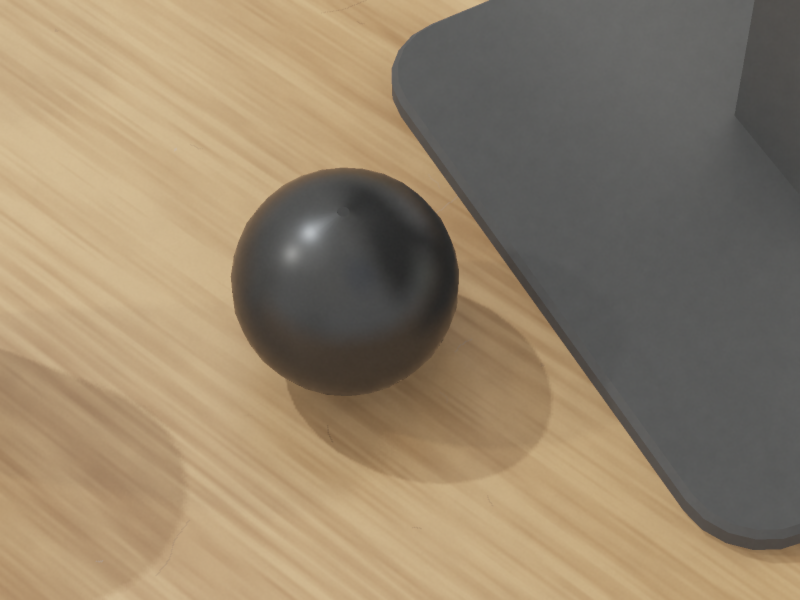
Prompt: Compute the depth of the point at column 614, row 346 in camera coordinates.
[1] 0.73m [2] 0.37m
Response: 1

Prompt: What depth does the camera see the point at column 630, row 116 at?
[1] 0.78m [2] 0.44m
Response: 1

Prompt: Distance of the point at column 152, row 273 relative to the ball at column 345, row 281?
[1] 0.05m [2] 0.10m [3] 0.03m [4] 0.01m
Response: 2

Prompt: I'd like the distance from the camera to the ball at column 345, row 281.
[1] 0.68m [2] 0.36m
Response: 1

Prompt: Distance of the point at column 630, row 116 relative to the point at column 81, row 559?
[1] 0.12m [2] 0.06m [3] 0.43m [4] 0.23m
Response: 4

